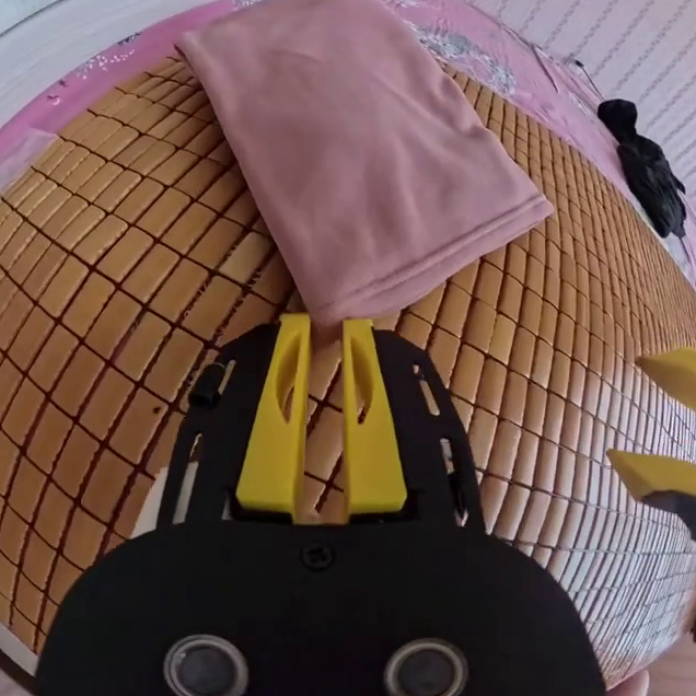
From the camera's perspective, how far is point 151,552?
45mm

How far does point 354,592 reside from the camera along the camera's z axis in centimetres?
4.5

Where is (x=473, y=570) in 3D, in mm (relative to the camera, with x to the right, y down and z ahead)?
(24, 42, 48)

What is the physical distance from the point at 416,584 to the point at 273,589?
0.025 meters

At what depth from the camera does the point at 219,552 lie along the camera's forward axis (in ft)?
0.158

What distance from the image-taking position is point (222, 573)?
1.77 inches

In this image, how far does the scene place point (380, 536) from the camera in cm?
5.4

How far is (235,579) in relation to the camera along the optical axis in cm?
4.5

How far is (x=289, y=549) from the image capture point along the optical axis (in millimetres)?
50

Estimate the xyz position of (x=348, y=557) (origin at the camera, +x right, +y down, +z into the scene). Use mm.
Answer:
(1, 39, 50)

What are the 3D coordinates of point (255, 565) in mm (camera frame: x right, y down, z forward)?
(-16, 40, 47)

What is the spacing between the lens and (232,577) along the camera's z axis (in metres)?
0.045

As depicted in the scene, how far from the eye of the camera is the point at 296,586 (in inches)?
1.78
